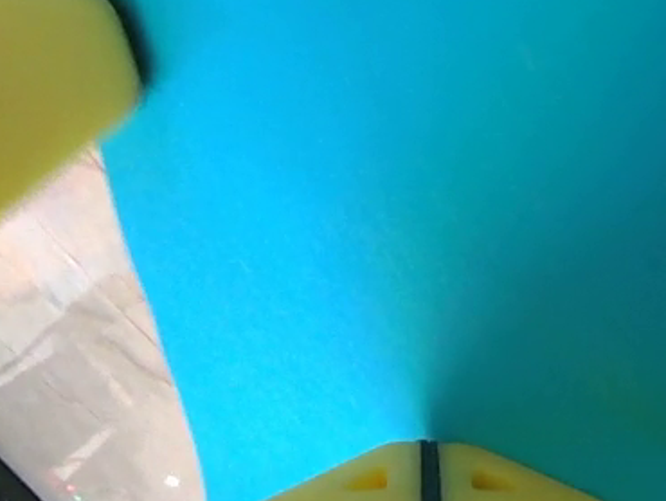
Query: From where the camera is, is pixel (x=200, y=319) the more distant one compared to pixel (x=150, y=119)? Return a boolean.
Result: True
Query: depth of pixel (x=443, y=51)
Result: 59 mm.
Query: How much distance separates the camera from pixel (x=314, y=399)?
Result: 112 mm.
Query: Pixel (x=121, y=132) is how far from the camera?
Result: 111 mm.
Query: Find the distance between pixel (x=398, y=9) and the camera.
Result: 61 mm.
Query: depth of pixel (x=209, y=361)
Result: 133 mm.
